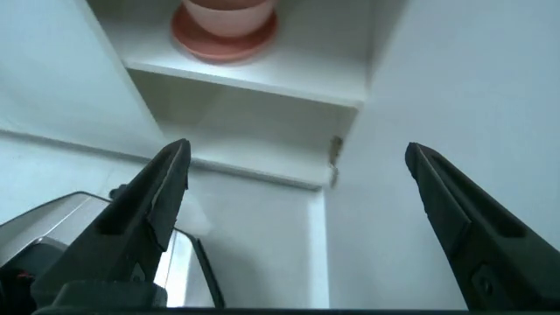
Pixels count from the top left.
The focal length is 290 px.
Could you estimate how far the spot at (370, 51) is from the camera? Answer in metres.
0.439
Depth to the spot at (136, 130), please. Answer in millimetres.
582
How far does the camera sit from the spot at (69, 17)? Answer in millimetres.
360
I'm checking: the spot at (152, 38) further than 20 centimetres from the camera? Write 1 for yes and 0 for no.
1
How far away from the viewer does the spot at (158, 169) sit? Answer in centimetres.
10.5
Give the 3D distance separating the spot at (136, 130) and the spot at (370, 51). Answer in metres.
0.466
